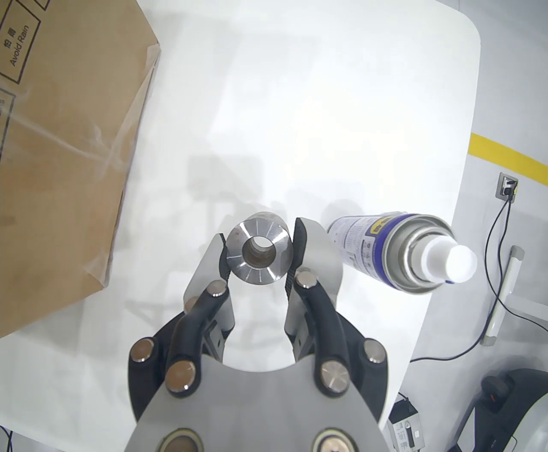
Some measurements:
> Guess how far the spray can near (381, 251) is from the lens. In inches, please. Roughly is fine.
4
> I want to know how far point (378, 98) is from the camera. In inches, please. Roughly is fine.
7
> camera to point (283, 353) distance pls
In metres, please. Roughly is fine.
0.21
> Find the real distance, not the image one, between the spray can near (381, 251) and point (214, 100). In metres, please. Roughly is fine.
0.19
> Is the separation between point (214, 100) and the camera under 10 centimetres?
nope
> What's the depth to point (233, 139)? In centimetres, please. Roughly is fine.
19
